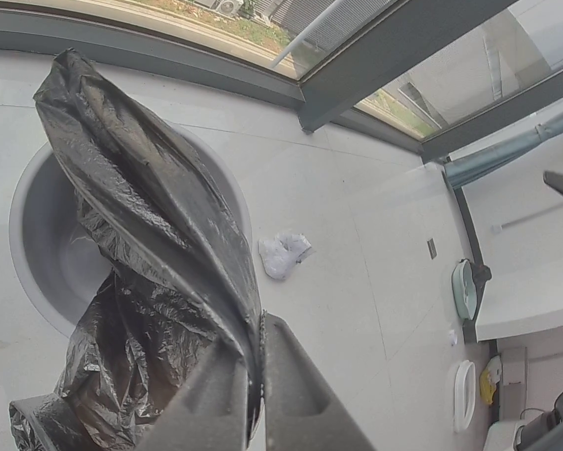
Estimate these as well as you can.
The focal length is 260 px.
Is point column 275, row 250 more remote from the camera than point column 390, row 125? no
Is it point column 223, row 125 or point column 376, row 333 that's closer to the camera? point column 223, row 125
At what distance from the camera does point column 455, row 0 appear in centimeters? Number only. 42.7
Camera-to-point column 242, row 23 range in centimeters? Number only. 50.7
